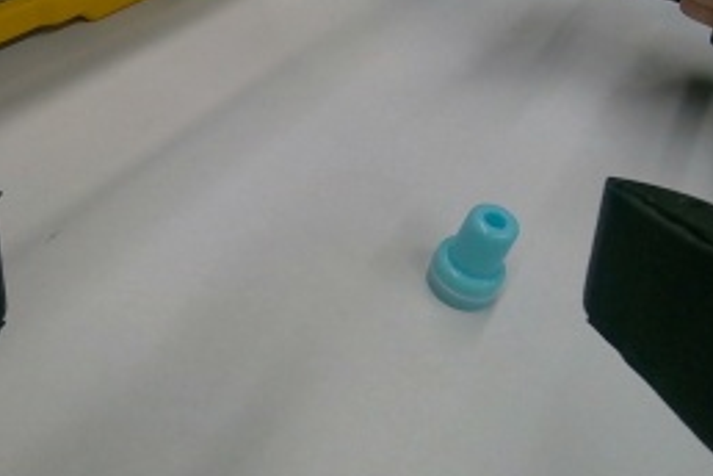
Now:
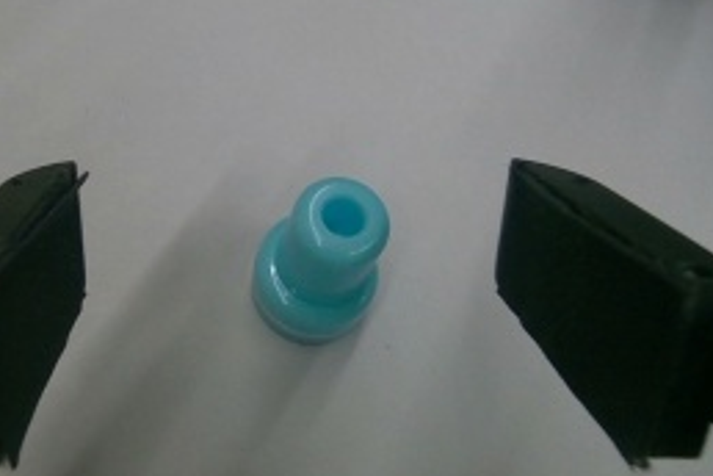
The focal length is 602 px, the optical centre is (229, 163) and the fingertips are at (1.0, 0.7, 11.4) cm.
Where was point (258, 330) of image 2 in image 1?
[434, 301]
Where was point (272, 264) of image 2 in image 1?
[446, 256]
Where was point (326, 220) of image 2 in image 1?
[487, 220]
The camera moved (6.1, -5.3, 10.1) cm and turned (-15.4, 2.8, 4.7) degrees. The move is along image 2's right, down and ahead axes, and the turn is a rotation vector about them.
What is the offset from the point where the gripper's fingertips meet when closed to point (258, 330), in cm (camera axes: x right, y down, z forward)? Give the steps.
Match in image 1: (434, 301)
Lens distortion: small
Corrected for the turn = (434, 301) rotated by (15.4, -2.8, -4.7) degrees = (401, 121)
Shift in y = 121 - 330 = -209 px
Pixels from centre = 121 - 163 = -42 px
Depth = (focal length * move down - pixels from centre * move ahead) / shift = (602 * (-5.3) - (-42) * 10.1) / (-209) = (-3190.6 - (-424.2)) / (-209) = -2766.4 / (-209) = 13.2 cm
Right of the camera = (x - centre x) * depth / focal length = (258 - 229) * 13.2 / 602 = 0.6 cm
Down from the camera = (y - centre y) * depth / focal length = (330 - 163) * 13.2 / 602 = 3.7 cm
From the fingertips = (right, down, depth) - fingertips = (0.6, 3.7, 13.2) - (1.0, 0.7, 11.4) = (-0.4, 3.0, 1.8) cm
Between the fingers? no
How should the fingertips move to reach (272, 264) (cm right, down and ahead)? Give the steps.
Match in image 1: (446, 256)
Lens distortion: small
Corrected for the turn = (446, 256) rotated by (15.4, -2.8, -4.7) degrees = (413, 76)
Shift in y = 76 - 264 = -188 px
Pixels from centre = 76 - 163 = -87 px
Depth = (focal length * move down - pixels from centre * move ahead) / shift = (602 * (-5.3) - (-87) * 10.1) / (-188) = (-3190.6 - (-878.7)) / (-188) = -2311.9 / (-188) = 12.3 cm
Right of the camera = (x - centre x) * depth / focal length = (272 - 229) * 12.3 / 602 = 0.9 cm
Down from the camera = (y - centre y) * depth / focal length = (264 - 163) * 12.3 / 602 = 2.1 cm
From the fingertips = (right, down, depth) - fingertips = (0.9, 2.1, 12.3) - (1.0, 0.7, 11.4) = (-0.1, 1.4, 0.9) cm
Between the fingers? maybe
